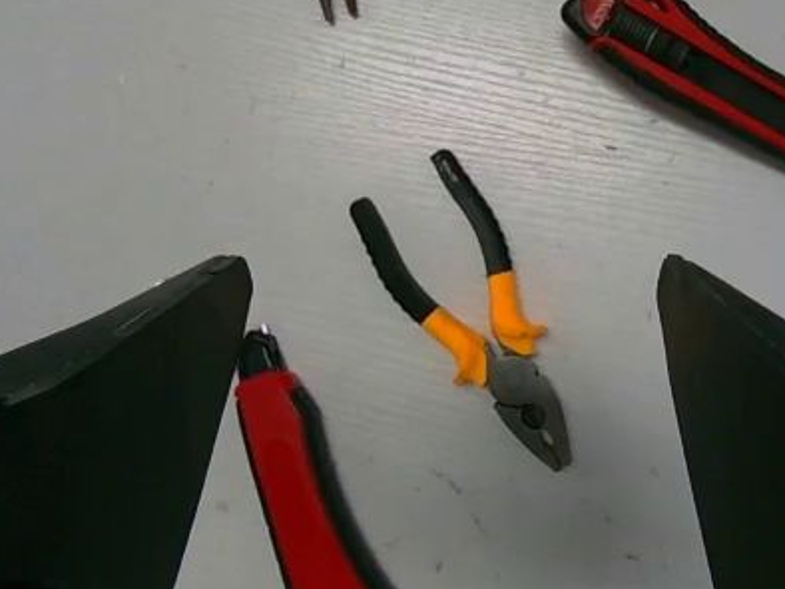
If pixel rows were numbered from the bottom of the photo upward, which of the red knife seen at (315, 518) or the red-and-black knife seen at (744, 90) would sit on a lower-numbered row?

the red knife

If you pull the red-and-black knife seen at (744, 90) toward the centre of the photo, on which side of it are you, right or left?

left

With the camera turned upside down around its lens axis, which side of the red knife seen at (315, 518) would the red-and-black knife seen at (744, 90) be on, left or right?

left

